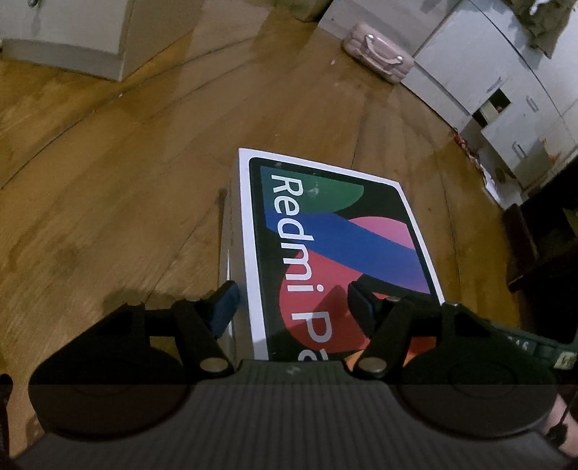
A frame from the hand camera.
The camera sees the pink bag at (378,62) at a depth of 81 centimetres.
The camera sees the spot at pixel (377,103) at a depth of 68 centimetres.
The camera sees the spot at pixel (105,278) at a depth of 17 centimetres.
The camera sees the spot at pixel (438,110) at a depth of 106 centimetres.
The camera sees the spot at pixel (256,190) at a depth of 15 centimetres.
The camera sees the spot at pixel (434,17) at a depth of 76 centimetres.
